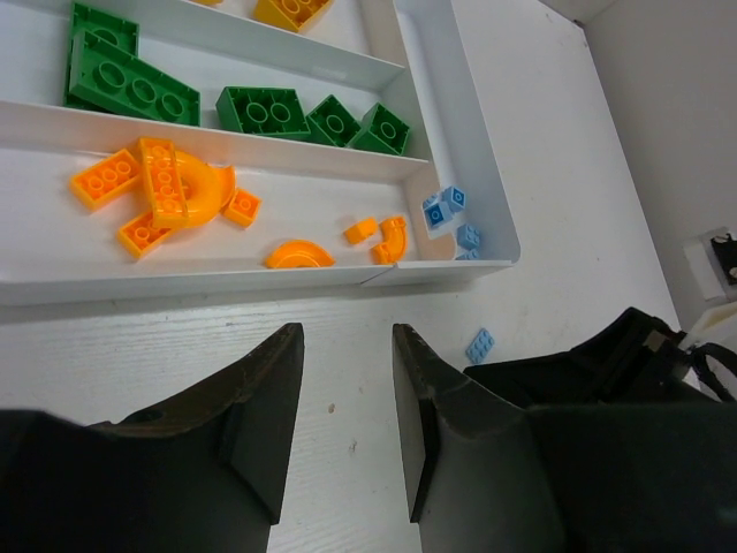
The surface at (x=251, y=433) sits 8.4 centimeters from the camera.
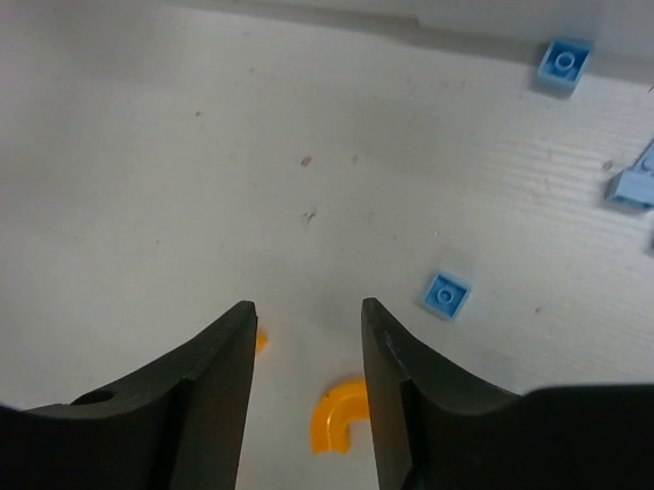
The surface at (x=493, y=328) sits 19.2 centimeters from the camera.
